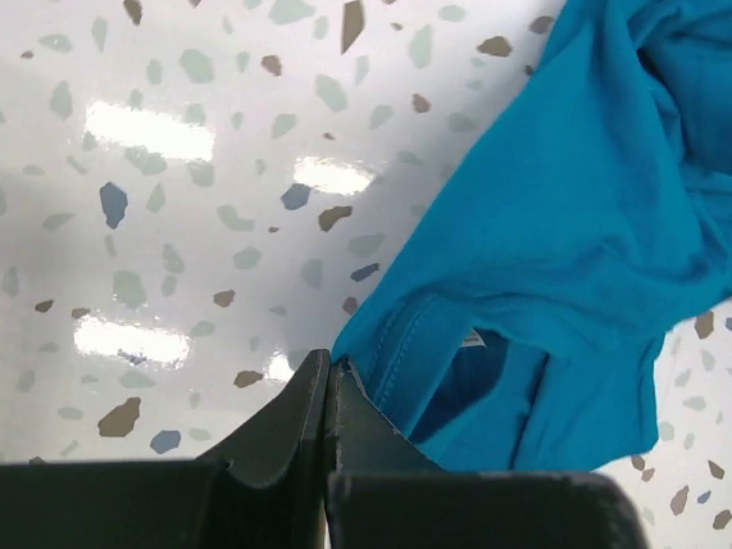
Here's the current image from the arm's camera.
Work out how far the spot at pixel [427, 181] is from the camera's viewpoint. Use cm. The spot at pixel [427, 181] sits about 27.0 cm away.
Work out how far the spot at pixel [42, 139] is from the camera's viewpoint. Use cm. The spot at pixel [42, 139] sits about 23.1 cm away.
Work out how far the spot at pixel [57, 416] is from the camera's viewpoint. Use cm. The spot at pixel [57, 416] sits about 24.6 cm away.
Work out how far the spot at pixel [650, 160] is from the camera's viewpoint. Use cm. The spot at pixel [650, 160] sits about 24.8 cm away.
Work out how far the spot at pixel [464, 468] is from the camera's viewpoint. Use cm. The spot at pixel [464, 468] sits about 28.0 cm away.
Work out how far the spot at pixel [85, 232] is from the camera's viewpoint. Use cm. The spot at pixel [85, 232] sits about 23.9 cm away.
